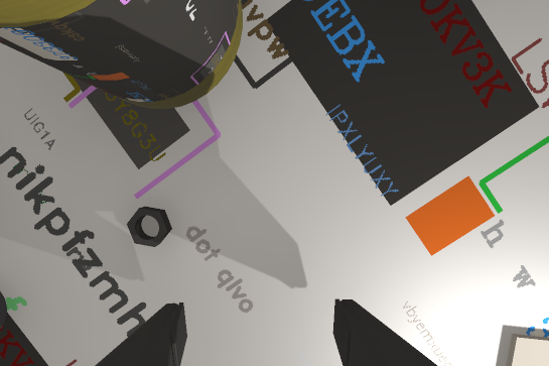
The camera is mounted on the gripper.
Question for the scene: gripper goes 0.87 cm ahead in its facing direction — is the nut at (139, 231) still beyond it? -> Yes
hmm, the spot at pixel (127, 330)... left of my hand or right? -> The answer is left.
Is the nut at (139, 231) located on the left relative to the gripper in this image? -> Yes
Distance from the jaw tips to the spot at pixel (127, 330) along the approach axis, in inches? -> The spot at pixel (127, 330) is 0.6 in ahead.
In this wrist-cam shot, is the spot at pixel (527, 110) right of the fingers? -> Yes
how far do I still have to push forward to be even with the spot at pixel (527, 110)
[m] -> About 0.026 m.
